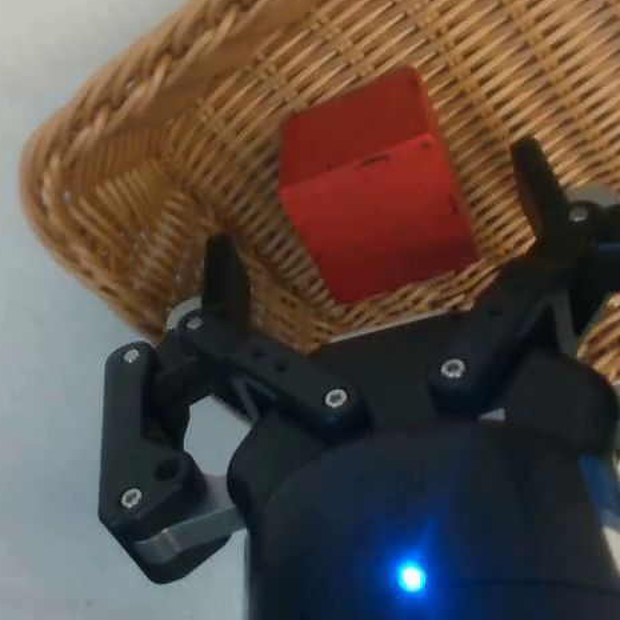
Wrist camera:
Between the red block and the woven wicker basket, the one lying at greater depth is the woven wicker basket.
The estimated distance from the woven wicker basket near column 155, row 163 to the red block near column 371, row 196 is 92 mm.
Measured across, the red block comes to 49 mm.
